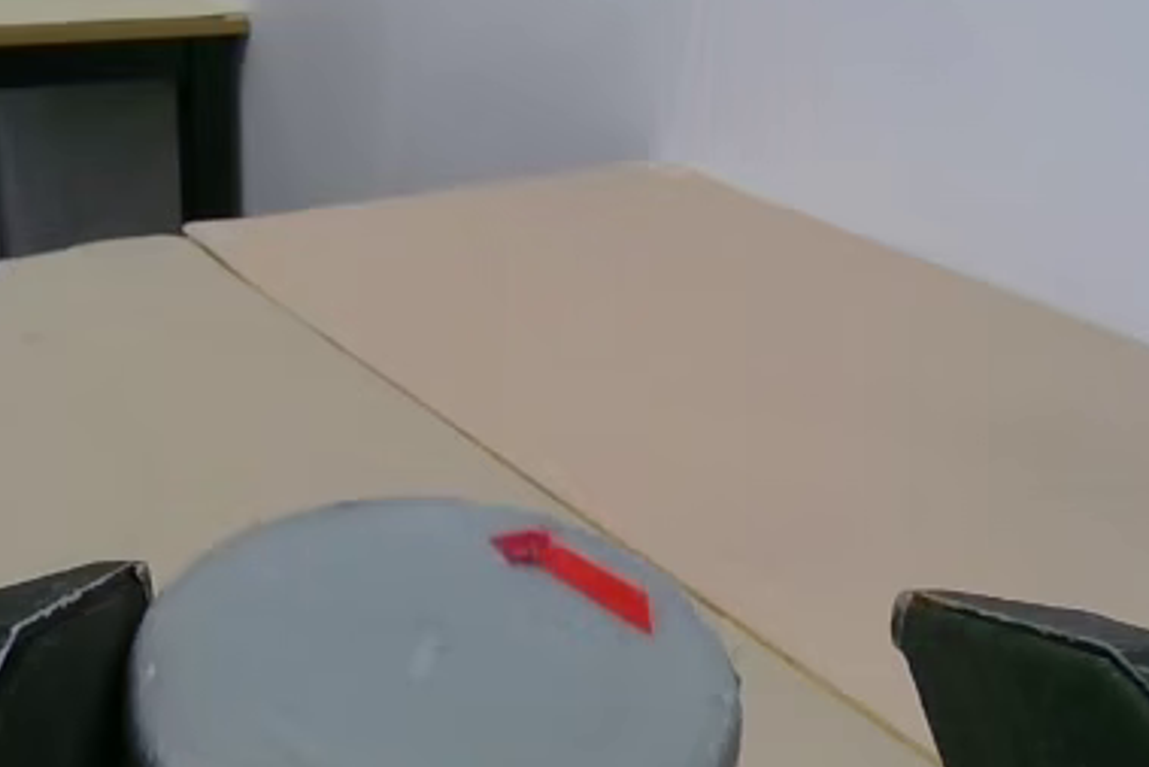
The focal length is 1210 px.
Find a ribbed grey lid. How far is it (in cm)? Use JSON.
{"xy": [416, 759], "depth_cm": 7.7}
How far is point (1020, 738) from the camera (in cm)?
8.4
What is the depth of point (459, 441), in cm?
48.2
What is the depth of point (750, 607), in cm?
39.2
